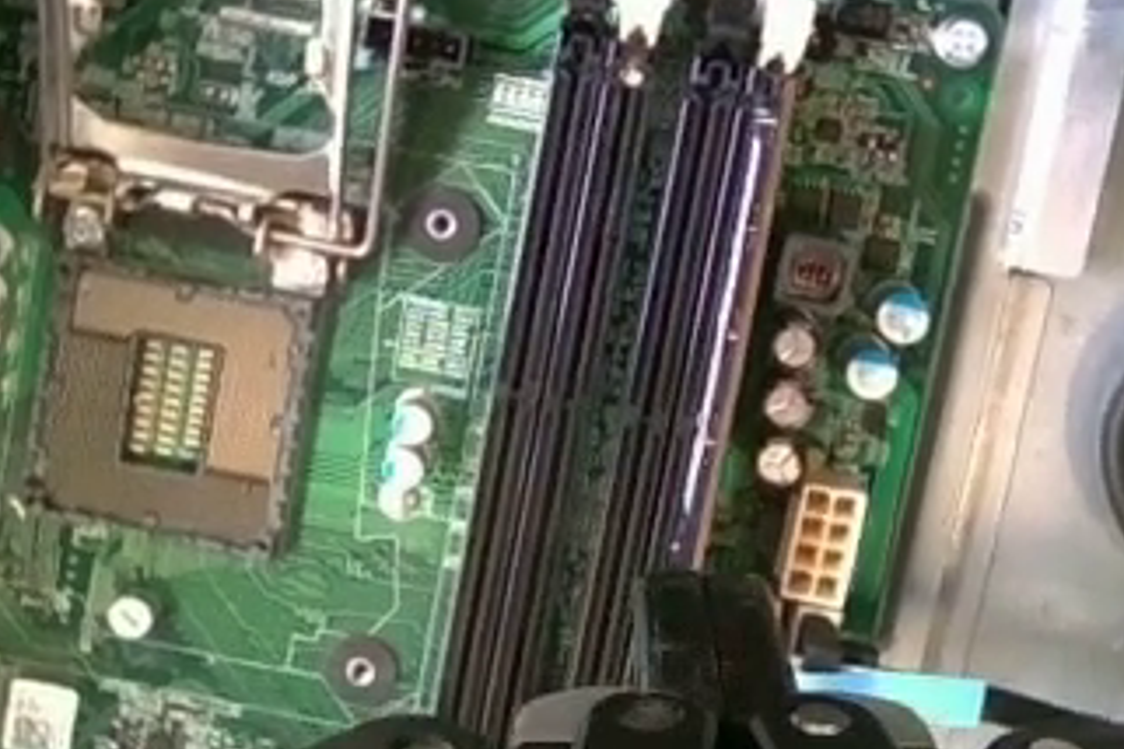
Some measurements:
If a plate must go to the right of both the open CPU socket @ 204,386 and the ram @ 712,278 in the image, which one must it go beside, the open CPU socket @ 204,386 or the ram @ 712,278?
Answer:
the ram
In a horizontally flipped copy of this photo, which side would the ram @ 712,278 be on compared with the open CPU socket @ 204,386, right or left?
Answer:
left
